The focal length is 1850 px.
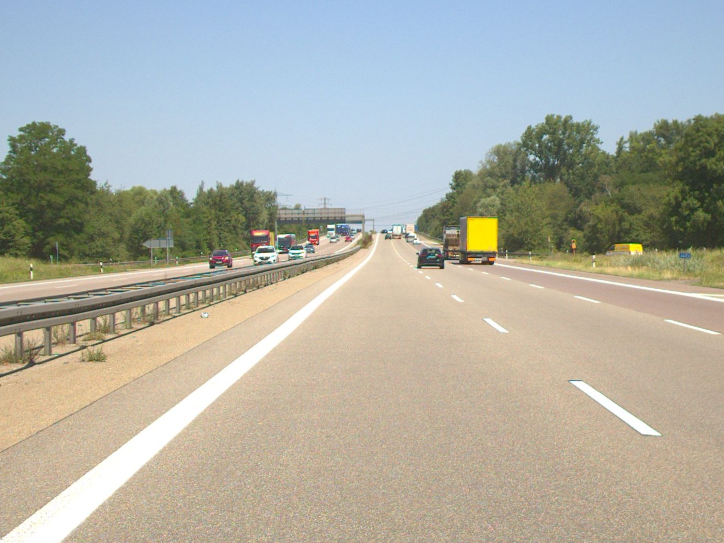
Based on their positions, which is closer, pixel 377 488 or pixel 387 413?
pixel 377 488

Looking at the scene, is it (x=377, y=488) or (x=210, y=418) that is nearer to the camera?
(x=377, y=488)

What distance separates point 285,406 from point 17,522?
7400 millimetres

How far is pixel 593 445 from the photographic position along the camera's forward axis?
1438cm

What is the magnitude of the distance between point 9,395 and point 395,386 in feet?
13.6

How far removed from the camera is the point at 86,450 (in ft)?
45.3

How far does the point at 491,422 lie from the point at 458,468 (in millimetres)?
3416

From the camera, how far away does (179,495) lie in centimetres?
1149

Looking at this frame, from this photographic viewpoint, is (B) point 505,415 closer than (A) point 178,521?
No

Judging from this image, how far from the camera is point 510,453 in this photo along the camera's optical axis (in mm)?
13688

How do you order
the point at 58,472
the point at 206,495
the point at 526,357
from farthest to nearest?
the point at 526,357 → the point at 58,472 → the point at 206,495

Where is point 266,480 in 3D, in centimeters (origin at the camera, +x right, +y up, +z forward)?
(-62, -135, 1202)

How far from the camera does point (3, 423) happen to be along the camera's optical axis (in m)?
15.9

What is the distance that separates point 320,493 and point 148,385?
877 centimetres

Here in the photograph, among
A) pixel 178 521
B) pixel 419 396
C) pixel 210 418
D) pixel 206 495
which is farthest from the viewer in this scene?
pixel 419 396

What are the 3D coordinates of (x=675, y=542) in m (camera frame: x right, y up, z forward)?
(1.64, -1.41, 9.65)

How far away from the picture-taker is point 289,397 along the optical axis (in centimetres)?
1862

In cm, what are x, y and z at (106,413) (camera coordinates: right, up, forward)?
(-231, -127, 1677)

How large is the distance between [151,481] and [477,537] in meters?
2.99

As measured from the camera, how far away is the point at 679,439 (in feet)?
48.8

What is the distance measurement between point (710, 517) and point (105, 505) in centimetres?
363

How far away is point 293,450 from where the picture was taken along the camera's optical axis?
1396 centimetres

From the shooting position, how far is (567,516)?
10.5 metres
